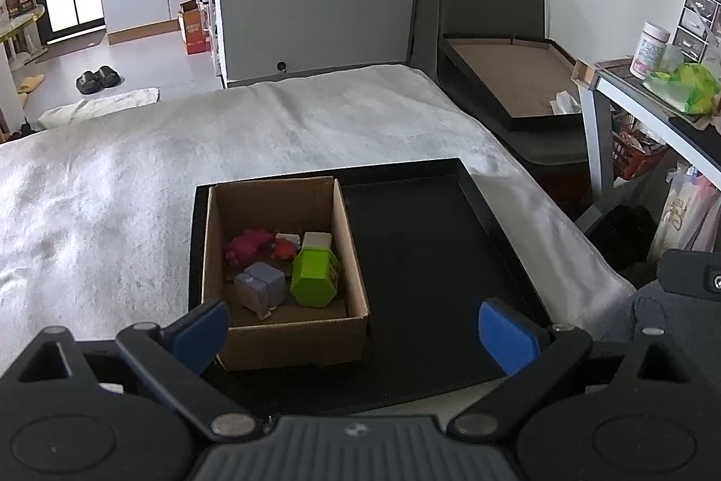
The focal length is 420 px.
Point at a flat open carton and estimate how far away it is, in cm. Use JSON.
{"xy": [516, 73], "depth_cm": 99.6}
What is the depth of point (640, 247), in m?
0.83
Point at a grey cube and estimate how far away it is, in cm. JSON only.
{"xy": [263, 286], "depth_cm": 43.5}
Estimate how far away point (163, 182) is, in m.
0.65
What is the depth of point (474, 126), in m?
0.79
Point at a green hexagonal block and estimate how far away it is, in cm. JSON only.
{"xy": [314, 279], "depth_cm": 44.0}
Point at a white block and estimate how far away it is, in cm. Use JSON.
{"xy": [317, 241], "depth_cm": 51.8}
